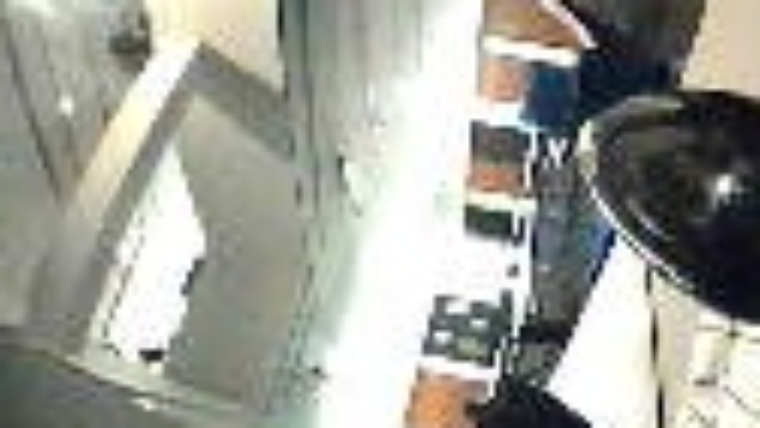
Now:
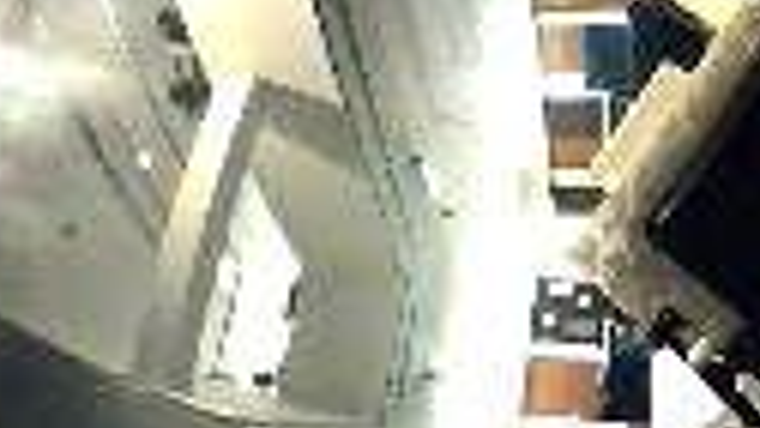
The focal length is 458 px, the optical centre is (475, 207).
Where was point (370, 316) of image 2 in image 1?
[269, 305]
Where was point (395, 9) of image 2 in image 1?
[350, 6]
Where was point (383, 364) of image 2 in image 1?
[274, 355]
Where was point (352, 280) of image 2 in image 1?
[256, 266]
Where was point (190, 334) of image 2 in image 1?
[88, 296]
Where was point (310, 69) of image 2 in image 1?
[257, 48]
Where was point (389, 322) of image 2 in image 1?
[286, 314]
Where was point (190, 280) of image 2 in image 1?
[96, 239]
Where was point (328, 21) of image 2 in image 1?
[286, 6]
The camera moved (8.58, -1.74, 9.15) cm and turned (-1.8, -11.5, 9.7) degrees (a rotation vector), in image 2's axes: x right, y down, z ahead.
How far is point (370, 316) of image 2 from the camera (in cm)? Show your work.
In image 1: (269, 305)
Lens distortion: too large to triangulate
Depth: about 456.9 cm
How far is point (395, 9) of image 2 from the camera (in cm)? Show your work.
In image 1: (350, 6)
Lens distortion: too large to triangulate
Depth: about 434.0 cm
